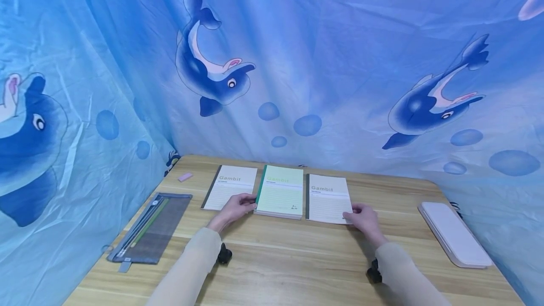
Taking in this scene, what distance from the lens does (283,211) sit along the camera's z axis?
592mm

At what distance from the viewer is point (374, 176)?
783mm

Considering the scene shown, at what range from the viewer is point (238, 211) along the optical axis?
53.2 centimetres

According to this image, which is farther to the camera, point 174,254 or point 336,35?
point 174,254

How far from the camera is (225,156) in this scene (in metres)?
0.795

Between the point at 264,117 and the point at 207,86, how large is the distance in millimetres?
193

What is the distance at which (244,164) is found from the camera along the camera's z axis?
2.538 ft

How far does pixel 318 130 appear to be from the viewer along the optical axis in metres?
0.644

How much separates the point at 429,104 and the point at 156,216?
0.829 m

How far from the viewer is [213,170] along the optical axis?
73.1 centimetres

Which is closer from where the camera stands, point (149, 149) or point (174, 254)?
point (174, 254)

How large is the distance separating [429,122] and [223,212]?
63.9 centimetres

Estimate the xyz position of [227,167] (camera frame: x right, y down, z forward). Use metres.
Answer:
(-0.184, 0.063, 0.742)

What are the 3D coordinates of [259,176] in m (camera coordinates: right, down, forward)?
(-0.061, 0.095, 0.711)

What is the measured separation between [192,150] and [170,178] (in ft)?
0.512

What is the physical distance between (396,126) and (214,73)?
543mm

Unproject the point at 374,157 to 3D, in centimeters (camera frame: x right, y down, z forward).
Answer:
(34.2, 1.7, 68.7)

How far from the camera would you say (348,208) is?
631mm

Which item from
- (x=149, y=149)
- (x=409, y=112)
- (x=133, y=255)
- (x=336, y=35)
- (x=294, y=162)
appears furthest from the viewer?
(x=294, y=162)

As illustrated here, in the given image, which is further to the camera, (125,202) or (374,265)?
(125,202)

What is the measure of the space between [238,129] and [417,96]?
1.734 ft

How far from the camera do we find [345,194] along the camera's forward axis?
2.276 ft

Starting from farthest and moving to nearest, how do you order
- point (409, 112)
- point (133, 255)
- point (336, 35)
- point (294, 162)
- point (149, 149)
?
point (294, 162), point (149, 149), point (409, 112), point (133, 255), point (336, 35)
